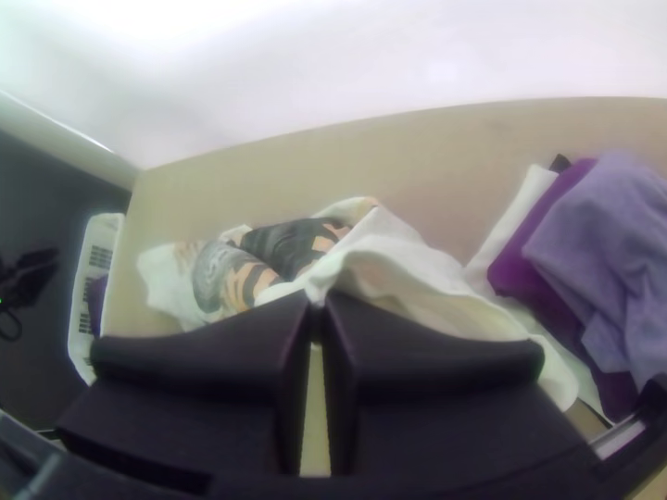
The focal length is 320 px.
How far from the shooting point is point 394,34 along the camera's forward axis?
392 millimetres

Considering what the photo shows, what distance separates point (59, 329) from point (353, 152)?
138.5 cm

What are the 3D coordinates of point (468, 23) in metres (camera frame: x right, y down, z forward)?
(0.199, -0.314, 0.337)

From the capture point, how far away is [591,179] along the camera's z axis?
0.189 metres

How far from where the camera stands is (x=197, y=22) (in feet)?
1.277

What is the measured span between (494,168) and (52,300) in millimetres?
1607

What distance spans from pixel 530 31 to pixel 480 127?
0.188 meters

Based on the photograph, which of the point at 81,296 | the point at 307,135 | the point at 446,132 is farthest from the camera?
the point at 81,296

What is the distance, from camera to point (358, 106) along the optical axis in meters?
0.579

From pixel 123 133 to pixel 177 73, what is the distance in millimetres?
454

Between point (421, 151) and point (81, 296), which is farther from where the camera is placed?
point (81, 296)

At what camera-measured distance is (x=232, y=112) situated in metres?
0.655

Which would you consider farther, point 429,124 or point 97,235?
point 97,235

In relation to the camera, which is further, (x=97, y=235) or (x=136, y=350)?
(x=97, y=235)

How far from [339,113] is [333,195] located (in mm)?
266

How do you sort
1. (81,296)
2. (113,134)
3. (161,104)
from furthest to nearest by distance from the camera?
(81,296) → (113,134) → (161,104)

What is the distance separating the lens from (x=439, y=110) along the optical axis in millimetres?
391

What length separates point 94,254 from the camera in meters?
0.976

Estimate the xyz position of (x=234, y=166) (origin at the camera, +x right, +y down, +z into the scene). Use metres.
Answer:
(-0.186, -0.156, 0.565)

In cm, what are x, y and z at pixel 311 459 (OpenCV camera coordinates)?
(-2.4, 27.6, 34.9)

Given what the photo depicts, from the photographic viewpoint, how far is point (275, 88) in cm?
55.6

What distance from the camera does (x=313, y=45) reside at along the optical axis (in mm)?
438

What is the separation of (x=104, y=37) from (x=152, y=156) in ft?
1.972
